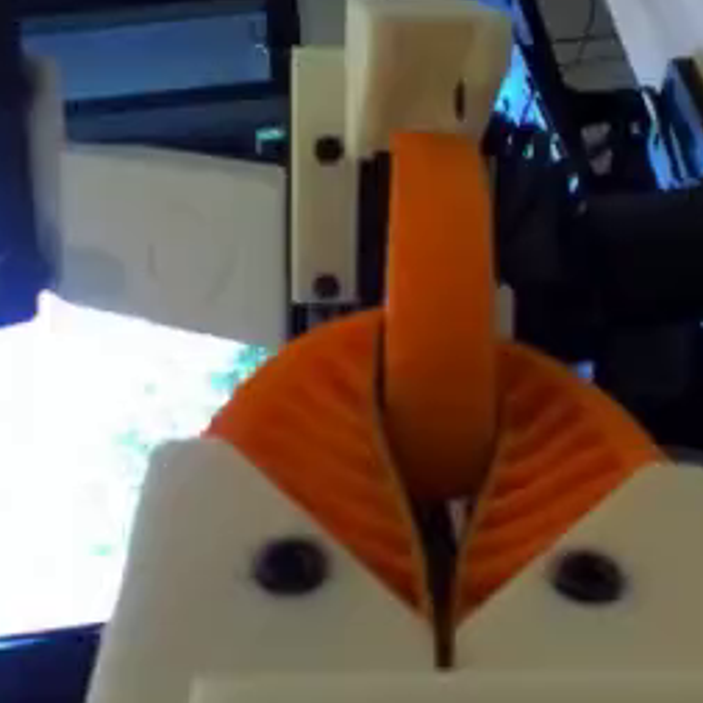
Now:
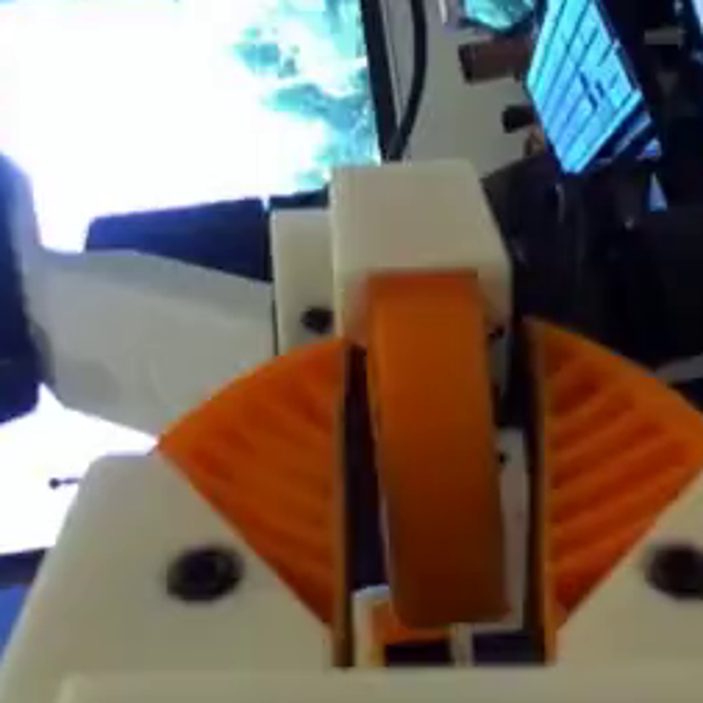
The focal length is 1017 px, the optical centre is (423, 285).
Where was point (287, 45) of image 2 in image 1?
hidden
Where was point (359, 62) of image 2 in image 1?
hidden
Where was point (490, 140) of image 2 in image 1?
hidden
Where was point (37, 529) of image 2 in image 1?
out of view
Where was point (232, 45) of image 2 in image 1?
hidden
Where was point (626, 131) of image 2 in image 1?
hidden
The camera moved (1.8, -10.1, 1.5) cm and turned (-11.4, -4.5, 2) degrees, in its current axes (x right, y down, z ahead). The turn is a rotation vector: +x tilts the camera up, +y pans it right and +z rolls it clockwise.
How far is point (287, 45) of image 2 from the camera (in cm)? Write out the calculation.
Same point in image 1: hidden, so can't triangulate
Depth ≈ 287.6 cm
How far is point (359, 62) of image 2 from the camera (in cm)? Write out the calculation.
Same point in image 1: hidden, so can't triangulate
Depth ≈ 285.7 cm
